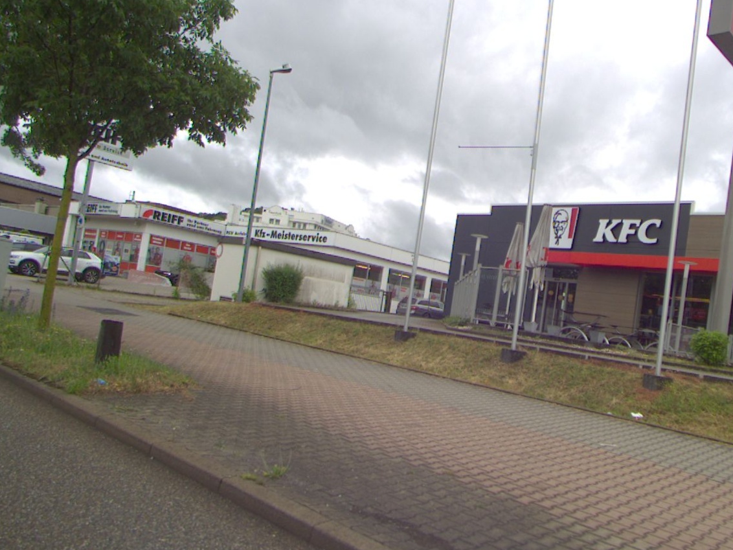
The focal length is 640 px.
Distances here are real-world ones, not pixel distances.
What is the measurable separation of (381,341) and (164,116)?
6415 mm

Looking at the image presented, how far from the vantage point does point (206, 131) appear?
35.6ft

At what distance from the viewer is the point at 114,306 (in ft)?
68.1

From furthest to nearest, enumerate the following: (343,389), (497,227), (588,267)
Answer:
1. (497,227)
2. (588,267)
3. (343,389)

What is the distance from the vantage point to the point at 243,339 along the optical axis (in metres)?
15.0

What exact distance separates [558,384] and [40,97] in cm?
898

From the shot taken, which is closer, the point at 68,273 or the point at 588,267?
the point at 588,267

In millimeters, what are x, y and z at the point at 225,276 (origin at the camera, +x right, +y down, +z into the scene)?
(-5308, 95, 25942)

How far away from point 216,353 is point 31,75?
4969 millimetres

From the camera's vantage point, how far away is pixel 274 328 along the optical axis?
17.0 m

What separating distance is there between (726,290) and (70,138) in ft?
57.6

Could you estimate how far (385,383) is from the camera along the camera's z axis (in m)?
10.4

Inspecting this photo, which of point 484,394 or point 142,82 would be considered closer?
point 142,82

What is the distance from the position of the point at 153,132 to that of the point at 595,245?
1971cm

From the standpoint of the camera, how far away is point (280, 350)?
13.5m

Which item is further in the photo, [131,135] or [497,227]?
[497,227]

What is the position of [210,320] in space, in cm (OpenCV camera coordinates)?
(-423, 124, 1859)

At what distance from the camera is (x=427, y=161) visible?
47.9 feet

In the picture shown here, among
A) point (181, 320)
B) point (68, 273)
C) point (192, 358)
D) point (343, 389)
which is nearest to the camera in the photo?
point (343, 389)

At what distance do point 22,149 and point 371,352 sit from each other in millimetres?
12138

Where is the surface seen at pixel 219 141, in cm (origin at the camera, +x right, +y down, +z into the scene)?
(-239, -213, 1126)

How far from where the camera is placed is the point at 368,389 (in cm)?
953

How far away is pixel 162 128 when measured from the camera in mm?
10517
